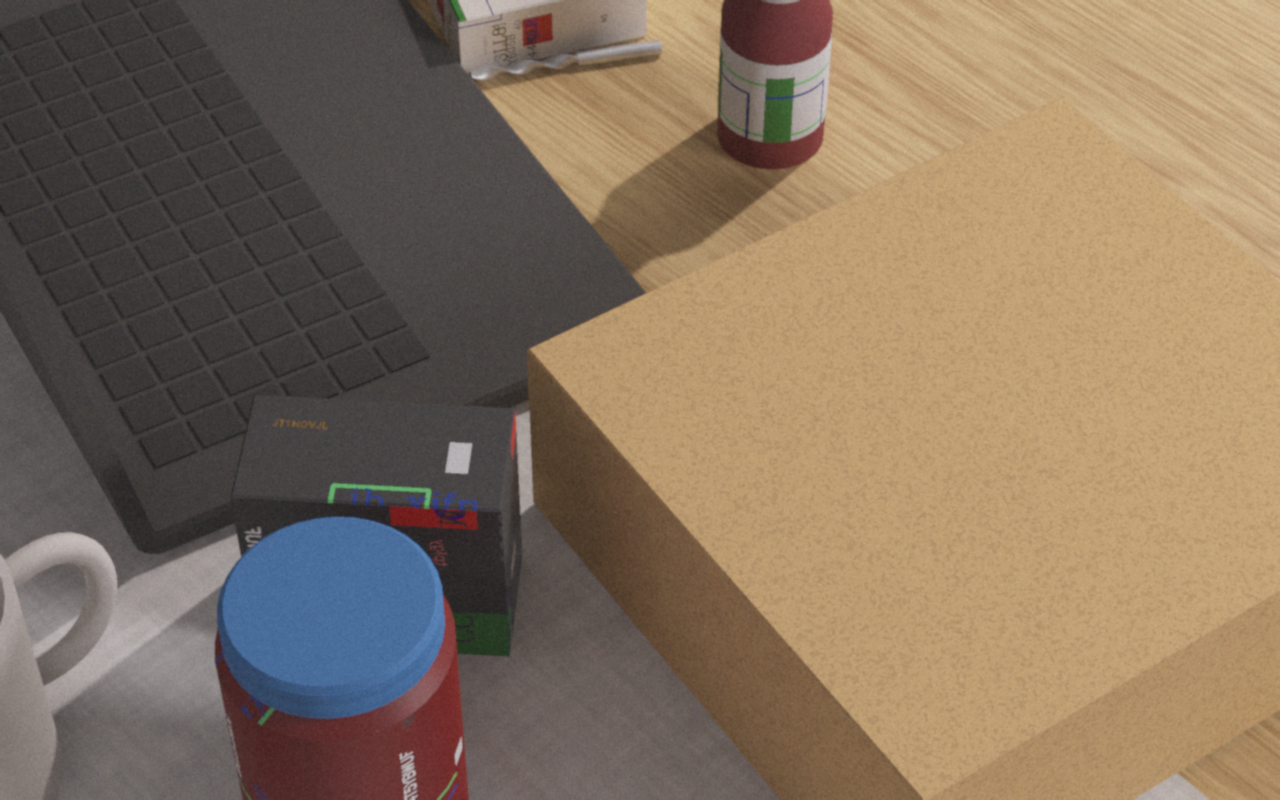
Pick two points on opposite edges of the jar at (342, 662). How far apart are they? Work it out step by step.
True size ≈ 7.0 cm
Edges: (217, 673), (456, 653)
Apparent size = √((456 - 217)² + (673 - 653)²) = 240 px
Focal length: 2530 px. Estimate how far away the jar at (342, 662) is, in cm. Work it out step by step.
Distance = focal length · true size / apparent size = 2530 · 7.0 / 240 = 73.8 cm
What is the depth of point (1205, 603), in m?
0.791
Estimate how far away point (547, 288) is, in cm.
98.1
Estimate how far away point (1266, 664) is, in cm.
82.9
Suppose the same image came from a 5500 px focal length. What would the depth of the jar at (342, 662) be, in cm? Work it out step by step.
Distance = focal length · true size / apparent size = 5500 · 7.0 / 240 = 160.4 cm
